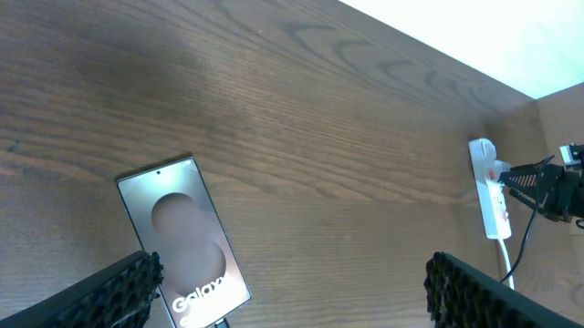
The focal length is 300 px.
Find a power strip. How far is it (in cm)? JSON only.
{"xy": [489, 168], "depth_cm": 59.5}
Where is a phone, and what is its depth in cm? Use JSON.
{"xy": [169, 205], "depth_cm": 28.9}
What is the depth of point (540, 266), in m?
0.682
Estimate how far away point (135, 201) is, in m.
0.275
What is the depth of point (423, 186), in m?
0.522
